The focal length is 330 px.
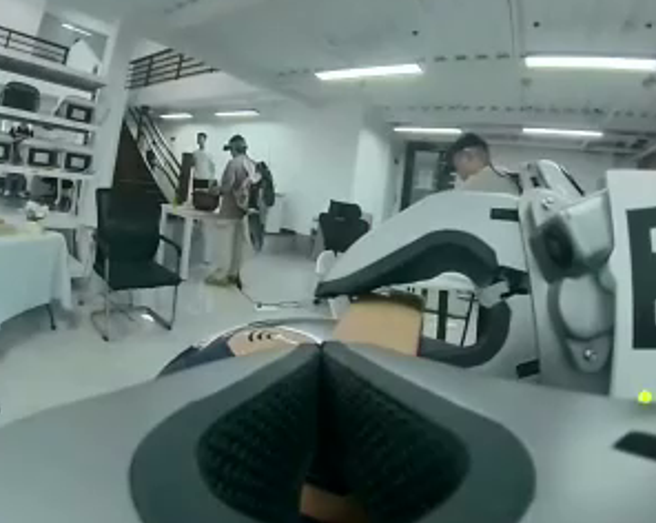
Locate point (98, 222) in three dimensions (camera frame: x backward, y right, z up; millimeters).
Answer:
(-1987, -1546, 203)

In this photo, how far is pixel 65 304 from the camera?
1.84 metres

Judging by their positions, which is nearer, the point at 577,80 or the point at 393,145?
the point at 577,80

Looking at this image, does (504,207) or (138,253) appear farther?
(138,253)

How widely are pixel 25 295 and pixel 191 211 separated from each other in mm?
1895

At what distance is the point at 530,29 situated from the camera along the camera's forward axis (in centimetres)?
231.5

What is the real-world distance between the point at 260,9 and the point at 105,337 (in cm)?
306.8

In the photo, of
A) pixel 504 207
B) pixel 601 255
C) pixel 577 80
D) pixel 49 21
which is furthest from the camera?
pixel 49 21

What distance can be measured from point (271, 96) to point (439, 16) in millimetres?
2881

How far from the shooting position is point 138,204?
7.336 ft

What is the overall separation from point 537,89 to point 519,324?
16.078 feet

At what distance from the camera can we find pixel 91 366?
5.502 ft

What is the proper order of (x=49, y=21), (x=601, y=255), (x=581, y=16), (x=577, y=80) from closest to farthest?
1. (x=601, y=255)
2. (x=581, y=16)
3. (x=577, y=80)
4. (x=49, y=21)

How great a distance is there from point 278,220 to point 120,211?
3.42 metres

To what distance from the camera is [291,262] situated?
4779mm

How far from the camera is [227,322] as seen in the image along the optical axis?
263.8cm

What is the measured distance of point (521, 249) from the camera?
0.489 feet

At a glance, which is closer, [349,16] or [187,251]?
[349,16]

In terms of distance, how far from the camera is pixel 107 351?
6.121ft

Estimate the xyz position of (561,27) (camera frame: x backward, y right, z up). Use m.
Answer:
(-2.156, 2.149, 1.970)

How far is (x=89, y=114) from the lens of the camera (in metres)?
2.29

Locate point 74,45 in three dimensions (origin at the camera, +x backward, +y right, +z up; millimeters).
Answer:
(-5212, -5667, 4463)

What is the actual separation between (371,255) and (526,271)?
0.248 feet
